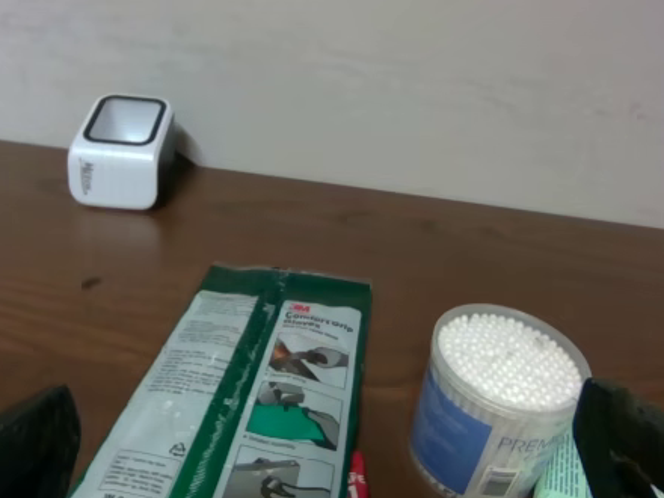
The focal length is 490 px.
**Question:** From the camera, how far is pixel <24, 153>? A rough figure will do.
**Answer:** roughly 59 centimetres

